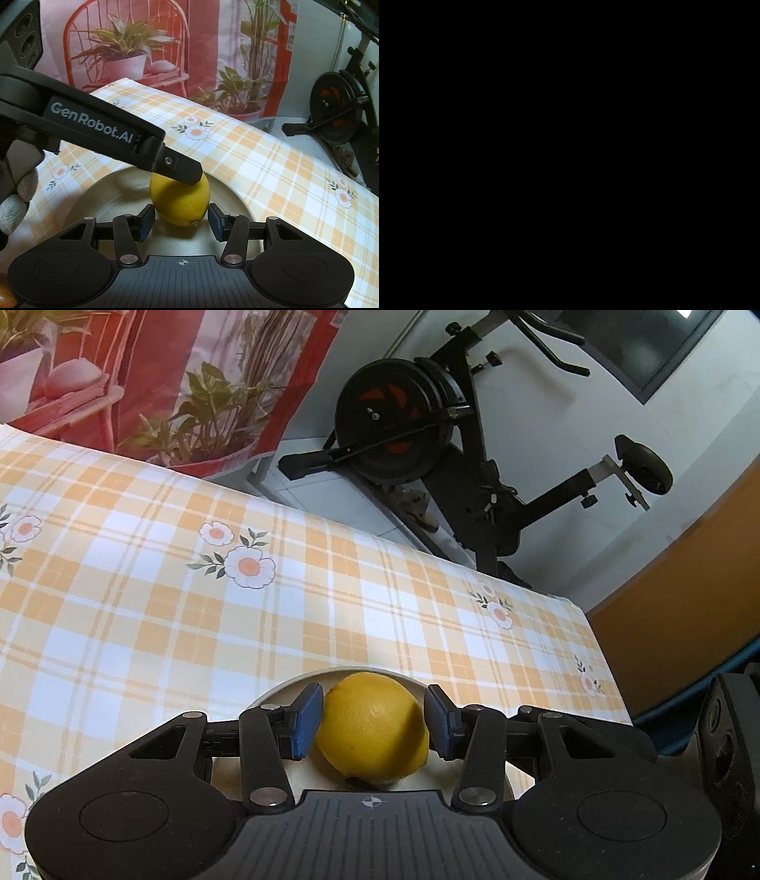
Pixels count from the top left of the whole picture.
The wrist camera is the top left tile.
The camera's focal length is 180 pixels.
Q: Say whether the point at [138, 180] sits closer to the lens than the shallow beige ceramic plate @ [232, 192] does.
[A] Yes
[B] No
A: [B]
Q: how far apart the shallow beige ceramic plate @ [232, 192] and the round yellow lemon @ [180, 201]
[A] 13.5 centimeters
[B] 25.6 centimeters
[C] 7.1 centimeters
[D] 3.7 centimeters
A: [C]
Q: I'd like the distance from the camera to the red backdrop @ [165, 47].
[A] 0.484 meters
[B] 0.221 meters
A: [A]
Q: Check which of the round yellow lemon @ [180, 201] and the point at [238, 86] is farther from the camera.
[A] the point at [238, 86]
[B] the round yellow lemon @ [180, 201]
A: [A]
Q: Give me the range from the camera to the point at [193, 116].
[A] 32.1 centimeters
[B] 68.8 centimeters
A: [A]
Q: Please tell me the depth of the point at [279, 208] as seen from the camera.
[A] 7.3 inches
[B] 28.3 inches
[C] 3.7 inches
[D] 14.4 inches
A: [A]
